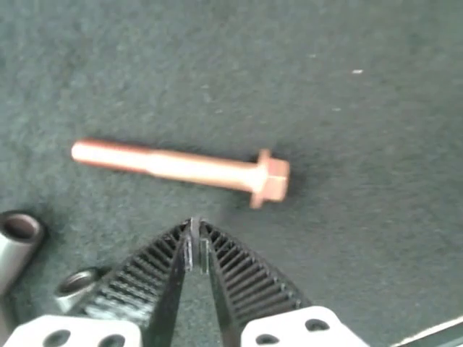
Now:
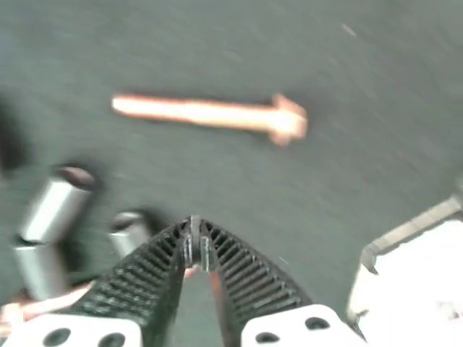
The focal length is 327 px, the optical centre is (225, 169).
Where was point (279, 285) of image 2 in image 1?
on the gripper
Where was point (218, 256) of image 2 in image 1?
on the gripper
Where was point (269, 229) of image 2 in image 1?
hidden
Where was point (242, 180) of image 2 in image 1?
hidden
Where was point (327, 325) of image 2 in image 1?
on the gripper
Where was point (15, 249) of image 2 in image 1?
out of view
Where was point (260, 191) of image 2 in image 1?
hidden
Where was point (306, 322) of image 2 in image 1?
on the gripper
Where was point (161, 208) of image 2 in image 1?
hidden
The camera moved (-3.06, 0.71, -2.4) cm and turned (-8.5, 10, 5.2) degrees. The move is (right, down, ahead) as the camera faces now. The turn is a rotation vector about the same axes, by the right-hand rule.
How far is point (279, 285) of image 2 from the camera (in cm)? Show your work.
Same point in image 1: it moves with the camera, so can't triangulate
Estimated depth ~ 9.1 cm
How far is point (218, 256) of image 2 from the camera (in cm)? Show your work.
Same point in image 1: it moves with the camera, so can't triangulate
Estimated depth ~ 10.4 cm
